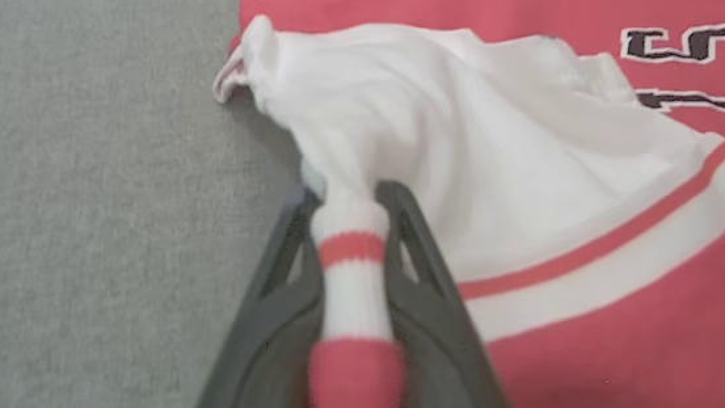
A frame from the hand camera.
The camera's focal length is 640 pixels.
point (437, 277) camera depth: 8.6 centimeters
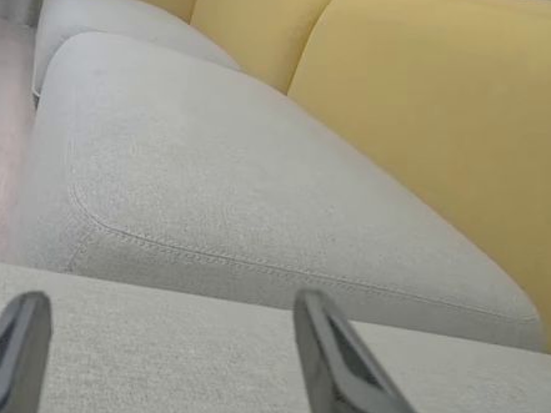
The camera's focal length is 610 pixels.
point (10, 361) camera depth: 8.1 centimeters
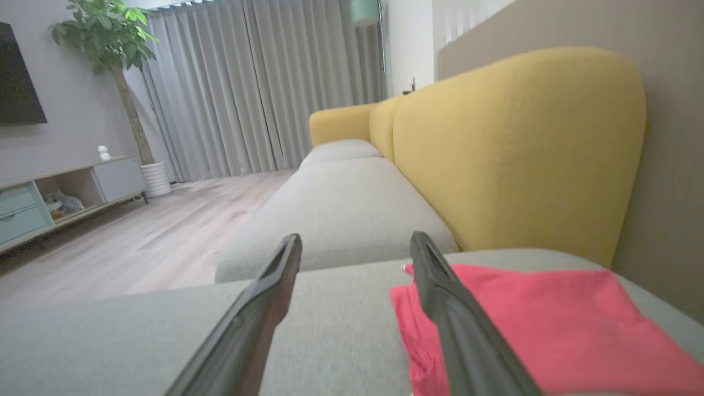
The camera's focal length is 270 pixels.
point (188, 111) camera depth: 332.6 centimeters
